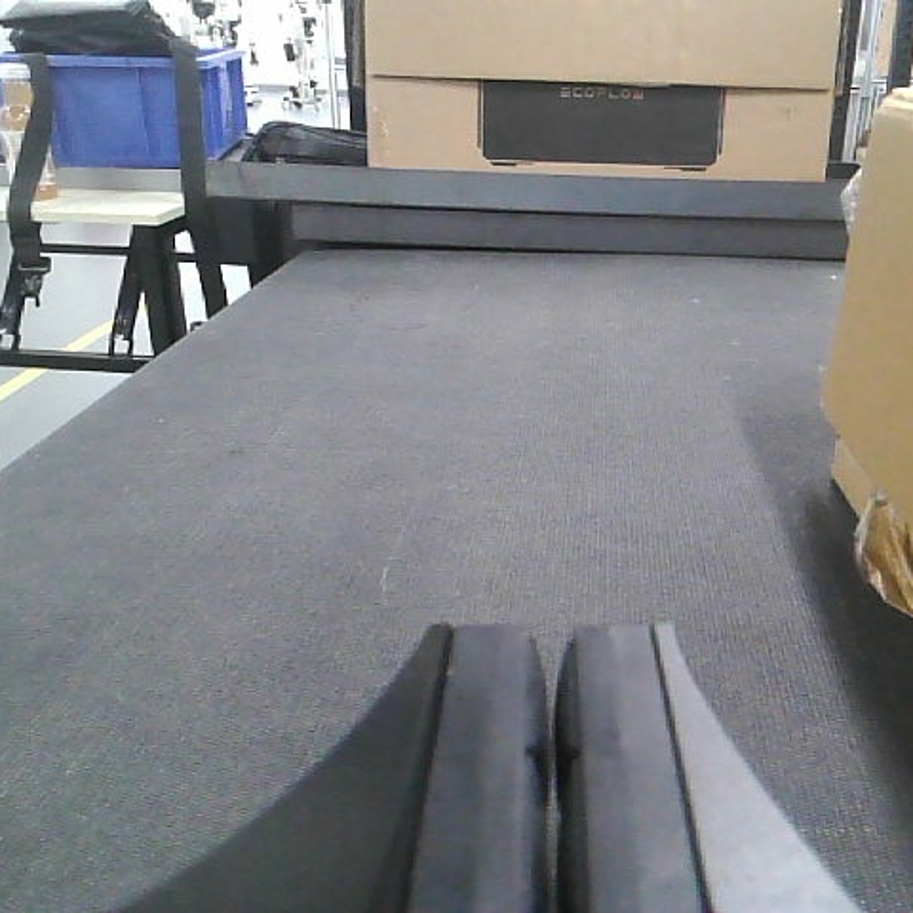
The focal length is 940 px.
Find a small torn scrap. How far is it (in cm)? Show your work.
Pixel: (885, 560)
Opposite edges: (868, 502), (903, 611)
Span in the image = √((903 − 868)² + (611 − 502)²) = 114 px
Physical span ≈ 4.6 cm
Depth = focal length × physical span ÷ span in the image = 940 × 4.6 ÷ 114 = 37.9 cm
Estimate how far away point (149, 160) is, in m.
1.344
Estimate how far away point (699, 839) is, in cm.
7.0
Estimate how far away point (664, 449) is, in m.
0.525
